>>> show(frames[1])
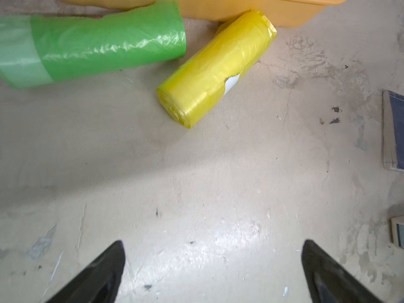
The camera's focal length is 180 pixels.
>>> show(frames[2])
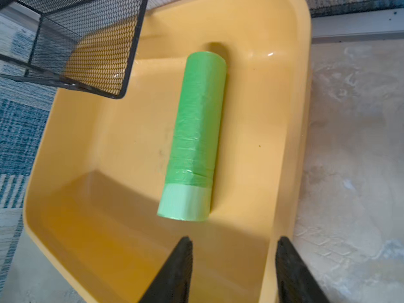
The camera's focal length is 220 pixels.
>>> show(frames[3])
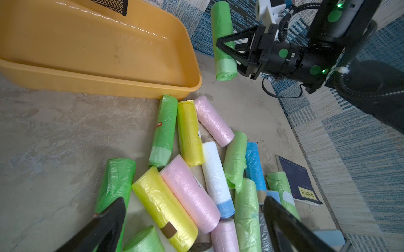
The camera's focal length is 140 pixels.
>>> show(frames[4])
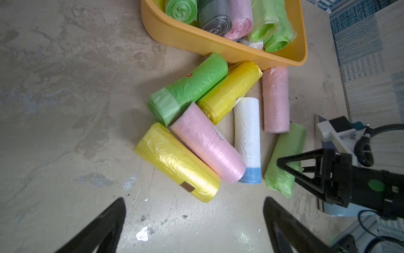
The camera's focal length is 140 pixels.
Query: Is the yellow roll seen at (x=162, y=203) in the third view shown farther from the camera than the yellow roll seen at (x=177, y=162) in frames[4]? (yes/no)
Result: Yes.
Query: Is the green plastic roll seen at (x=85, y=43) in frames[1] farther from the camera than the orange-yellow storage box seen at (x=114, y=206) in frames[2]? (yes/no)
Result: No.
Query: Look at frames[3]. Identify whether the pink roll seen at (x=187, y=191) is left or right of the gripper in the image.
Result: left
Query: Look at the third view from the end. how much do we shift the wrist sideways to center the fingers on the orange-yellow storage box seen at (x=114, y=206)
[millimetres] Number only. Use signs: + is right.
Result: -167
